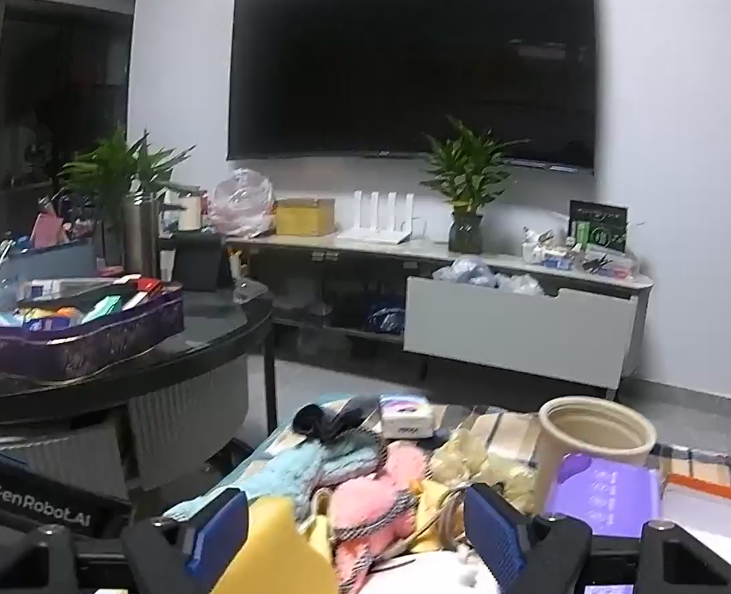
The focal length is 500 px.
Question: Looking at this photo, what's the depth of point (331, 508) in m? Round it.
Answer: about 0.3 m

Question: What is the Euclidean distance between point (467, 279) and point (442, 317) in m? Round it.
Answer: about 0.1 m

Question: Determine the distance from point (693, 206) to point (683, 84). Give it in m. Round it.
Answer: about 0.4 m

